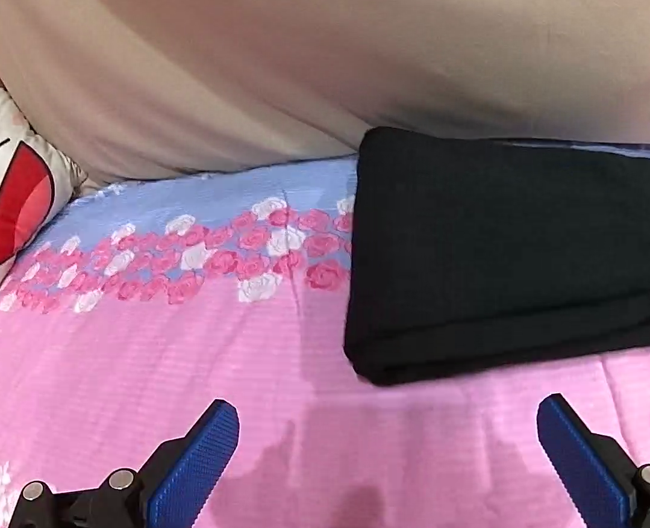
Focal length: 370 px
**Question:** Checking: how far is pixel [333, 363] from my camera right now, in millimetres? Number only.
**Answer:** 217

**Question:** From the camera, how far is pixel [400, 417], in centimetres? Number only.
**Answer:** 18.2

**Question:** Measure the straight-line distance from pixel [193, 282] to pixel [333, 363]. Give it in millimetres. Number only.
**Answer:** 153

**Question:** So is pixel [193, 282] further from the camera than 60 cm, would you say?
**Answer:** no

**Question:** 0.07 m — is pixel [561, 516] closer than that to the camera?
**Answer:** no

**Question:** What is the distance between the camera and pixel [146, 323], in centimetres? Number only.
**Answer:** 27.5

